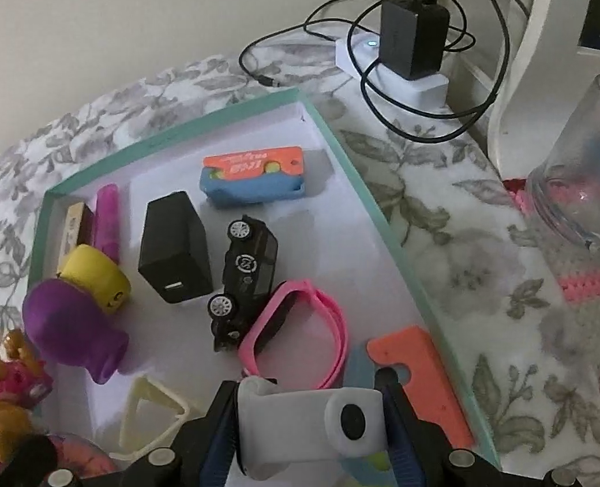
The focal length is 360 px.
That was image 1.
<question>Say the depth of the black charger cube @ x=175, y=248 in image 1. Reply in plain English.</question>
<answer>The depth is 169 millimeters.</answer>
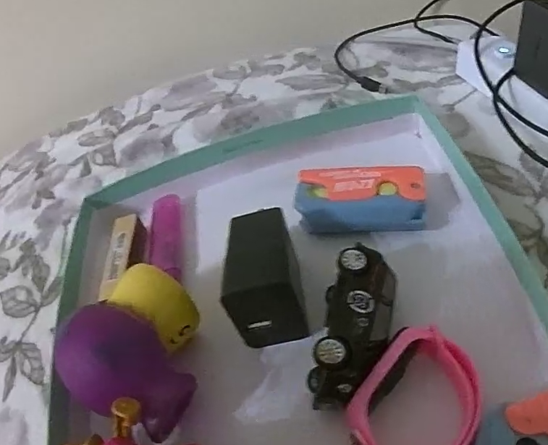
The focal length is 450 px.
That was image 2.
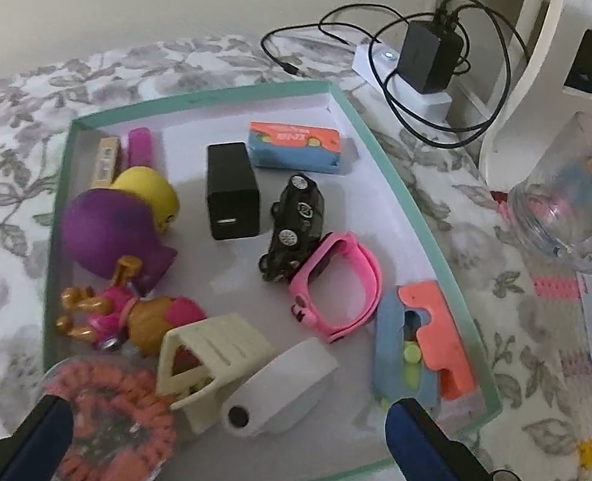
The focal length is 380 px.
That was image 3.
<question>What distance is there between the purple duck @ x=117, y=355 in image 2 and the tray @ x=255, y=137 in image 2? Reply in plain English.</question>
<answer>164 millimeters</answer>
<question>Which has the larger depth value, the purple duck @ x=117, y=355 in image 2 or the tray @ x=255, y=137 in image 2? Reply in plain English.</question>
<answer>The tray, by depth.</answer>
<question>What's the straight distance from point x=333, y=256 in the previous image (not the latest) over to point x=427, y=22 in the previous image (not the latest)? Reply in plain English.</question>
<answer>About 320 millimeters.</answer>
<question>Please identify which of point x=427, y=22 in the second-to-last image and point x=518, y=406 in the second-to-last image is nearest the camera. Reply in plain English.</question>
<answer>Looks like point x=518, y=406 in the second-to-last image.</answer>
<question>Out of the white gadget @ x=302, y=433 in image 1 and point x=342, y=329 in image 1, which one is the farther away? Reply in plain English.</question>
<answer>Point x=342, y=329 in image 1 lies farther out.</answer>
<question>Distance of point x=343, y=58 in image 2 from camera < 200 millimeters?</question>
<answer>No</answer>
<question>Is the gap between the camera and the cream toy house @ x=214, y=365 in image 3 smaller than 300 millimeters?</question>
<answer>Yes</answer>
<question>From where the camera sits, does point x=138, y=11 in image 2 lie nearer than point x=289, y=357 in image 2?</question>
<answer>No</answer>
